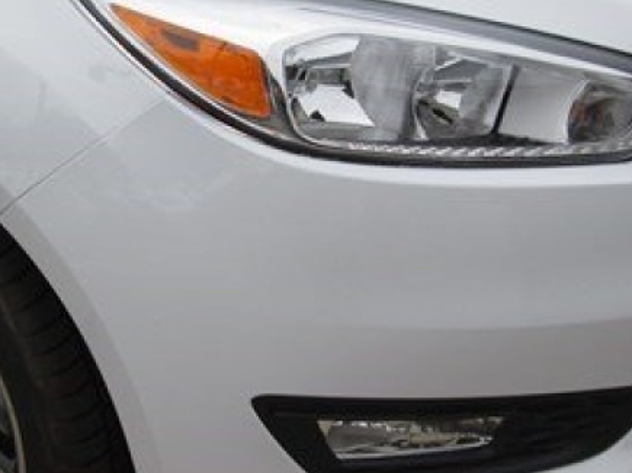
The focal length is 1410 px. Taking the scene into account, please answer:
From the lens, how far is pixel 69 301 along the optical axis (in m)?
1.71

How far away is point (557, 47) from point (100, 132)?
55 centimetres

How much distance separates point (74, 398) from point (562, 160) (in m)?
0.68

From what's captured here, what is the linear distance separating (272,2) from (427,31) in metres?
0.19

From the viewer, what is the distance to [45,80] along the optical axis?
1664 millimetres

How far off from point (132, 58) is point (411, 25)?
33cm

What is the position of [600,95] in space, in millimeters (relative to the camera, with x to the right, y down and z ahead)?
(339, -169, 1697)

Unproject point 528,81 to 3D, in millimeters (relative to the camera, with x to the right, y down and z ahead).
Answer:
(251, -183, 1682)

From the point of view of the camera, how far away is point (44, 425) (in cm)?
182

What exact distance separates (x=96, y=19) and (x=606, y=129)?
0.62 m

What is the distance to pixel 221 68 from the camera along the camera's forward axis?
5.37ft

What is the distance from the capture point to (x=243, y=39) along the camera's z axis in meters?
1.65

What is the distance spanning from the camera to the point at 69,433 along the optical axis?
1821mm

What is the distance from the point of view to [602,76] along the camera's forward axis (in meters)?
1.70

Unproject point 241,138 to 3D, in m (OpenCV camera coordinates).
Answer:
(-0.09, -0.11, 1.62)

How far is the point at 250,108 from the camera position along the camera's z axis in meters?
1.63

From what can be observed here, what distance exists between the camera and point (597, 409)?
5.95ft

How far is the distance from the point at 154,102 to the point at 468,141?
37cm
